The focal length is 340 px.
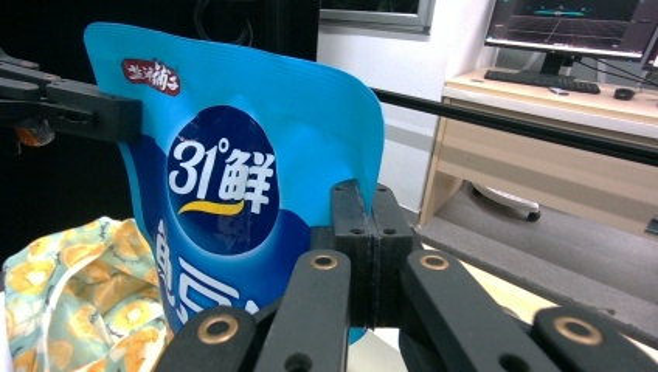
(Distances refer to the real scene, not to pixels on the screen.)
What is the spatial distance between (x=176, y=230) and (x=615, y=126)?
1370 millimetres

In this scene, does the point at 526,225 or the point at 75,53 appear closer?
the point at 75,53

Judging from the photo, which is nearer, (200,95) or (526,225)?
(200,95)

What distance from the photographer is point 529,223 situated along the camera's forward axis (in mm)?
1783

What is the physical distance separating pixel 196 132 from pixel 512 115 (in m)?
1.369

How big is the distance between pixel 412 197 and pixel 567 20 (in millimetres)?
988

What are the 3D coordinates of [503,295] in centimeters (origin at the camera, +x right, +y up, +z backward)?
(27.8, -17.4, -53.2)

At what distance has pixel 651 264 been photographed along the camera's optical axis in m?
1.546

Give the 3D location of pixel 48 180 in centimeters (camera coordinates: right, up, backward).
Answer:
(-100.6, 1.9, -120.5)

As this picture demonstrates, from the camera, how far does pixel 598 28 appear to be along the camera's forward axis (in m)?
1.335

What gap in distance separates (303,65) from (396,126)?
1.563m

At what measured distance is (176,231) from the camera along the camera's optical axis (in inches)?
7.13

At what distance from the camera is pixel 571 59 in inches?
64.27

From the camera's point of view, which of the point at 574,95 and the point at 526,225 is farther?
the point at 526,225

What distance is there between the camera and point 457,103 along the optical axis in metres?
1.404

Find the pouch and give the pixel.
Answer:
(233, 186)

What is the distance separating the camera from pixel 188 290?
186mm

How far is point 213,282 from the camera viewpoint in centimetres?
17.7
